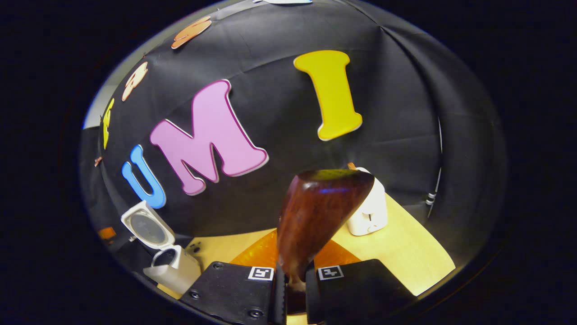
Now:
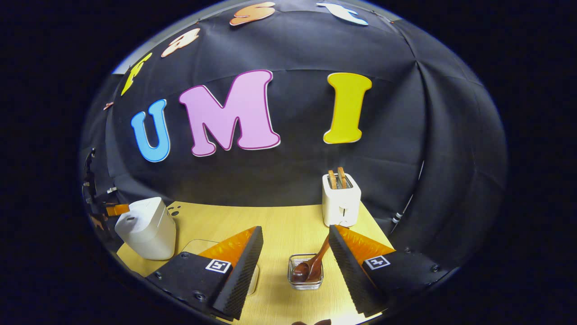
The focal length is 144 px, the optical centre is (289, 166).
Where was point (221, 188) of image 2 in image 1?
[230, 219]
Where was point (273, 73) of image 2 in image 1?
[230, 80]
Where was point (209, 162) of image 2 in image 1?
[207, 197]
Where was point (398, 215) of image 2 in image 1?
[431, 195]
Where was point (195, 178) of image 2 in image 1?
[201, 215]
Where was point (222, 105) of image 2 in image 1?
[192, 135]
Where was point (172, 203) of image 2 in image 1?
[192, 241]
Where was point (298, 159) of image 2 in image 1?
[299, 168]
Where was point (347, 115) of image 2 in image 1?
[336, 100]
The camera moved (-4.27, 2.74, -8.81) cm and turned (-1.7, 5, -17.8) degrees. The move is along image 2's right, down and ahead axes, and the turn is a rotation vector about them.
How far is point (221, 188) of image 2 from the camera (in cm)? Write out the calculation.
In image 1: (230, 219)
Lens distortion: too large to triangulate
Depth by eye ≈ 60.0 cm
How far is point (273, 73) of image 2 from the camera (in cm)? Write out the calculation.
In image 1: (230, 80)
Lens distortion: too large to triangulate
Depth by eye ≈ 35.6 cm
